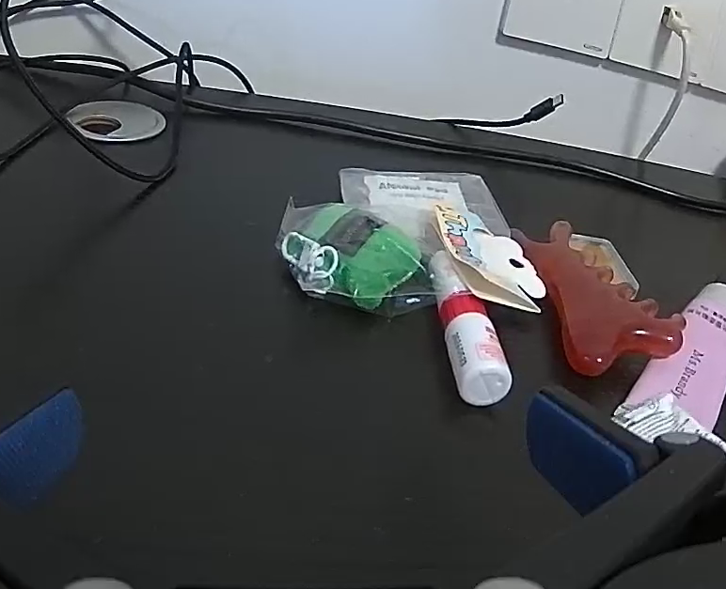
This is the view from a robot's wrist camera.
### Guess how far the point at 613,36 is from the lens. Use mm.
The depth is 466 millimeters.

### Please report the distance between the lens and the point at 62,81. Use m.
Maybe 0.40 meters.

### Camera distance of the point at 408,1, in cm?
Around 45 centimeters.

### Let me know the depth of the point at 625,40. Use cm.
Estimated at 47 centimeters.

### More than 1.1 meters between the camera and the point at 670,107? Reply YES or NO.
NO

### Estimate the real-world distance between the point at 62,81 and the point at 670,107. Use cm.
Around 42 centimeters, point to point.

